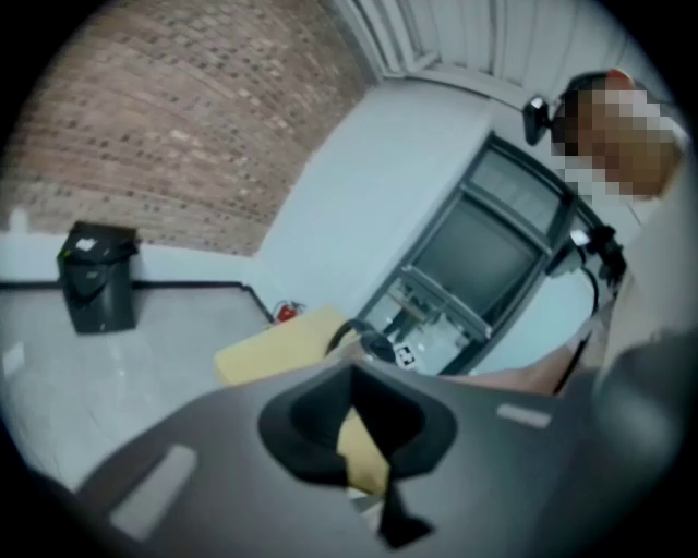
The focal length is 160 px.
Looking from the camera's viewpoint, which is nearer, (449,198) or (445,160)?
(445,160)

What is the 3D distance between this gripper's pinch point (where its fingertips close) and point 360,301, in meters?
0.97

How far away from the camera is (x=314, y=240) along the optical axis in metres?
1.21

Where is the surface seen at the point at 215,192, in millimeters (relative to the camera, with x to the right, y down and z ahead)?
(-941, -605, 881)

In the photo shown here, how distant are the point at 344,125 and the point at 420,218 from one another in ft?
3.69

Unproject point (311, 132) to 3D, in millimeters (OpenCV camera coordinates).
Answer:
(-314, -1203, 1066)

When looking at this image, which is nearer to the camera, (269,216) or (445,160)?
(445,160)

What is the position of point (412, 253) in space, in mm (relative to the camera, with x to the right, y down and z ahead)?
(466, -185, 1159)

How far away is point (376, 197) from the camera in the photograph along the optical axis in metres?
1.02

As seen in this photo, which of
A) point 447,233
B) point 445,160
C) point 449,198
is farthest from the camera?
point 447,233

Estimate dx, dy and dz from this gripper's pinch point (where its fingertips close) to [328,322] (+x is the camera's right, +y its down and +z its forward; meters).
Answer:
(-0.100, 0.140, 0.596)

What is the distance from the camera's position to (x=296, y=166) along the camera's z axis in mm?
1211

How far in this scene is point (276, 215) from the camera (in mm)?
1413

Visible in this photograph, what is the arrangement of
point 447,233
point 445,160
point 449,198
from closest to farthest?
point 445,160 → point 449,198 → point 447,233

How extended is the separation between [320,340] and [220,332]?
106.7cm

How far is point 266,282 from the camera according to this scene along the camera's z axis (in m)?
1.44

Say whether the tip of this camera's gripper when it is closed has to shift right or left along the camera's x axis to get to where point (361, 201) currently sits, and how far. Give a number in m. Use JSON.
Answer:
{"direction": "right", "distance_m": 0.074}

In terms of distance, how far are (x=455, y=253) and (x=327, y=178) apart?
3.983 ft

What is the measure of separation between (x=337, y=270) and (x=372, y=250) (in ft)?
0.92

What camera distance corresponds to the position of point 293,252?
1295 millimetres

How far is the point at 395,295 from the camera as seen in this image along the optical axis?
81.00 inches

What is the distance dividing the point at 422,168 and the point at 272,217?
1.30 meters

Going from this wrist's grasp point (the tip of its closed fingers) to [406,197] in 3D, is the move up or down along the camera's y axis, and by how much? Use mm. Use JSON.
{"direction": "up", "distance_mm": 560}

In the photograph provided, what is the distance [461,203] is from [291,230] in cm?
145.5

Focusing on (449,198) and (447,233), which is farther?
(447,233)

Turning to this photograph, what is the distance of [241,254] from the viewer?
1.39 m

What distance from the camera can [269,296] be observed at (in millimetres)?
1425
